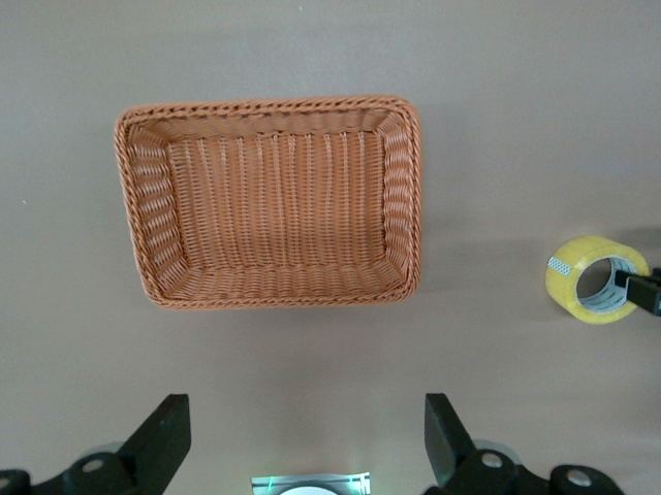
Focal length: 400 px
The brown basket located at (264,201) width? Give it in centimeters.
24 cm
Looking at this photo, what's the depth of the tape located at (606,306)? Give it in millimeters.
540 mm
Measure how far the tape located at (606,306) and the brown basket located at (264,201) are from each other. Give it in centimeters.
48 cm
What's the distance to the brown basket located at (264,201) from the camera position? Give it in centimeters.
52 cm
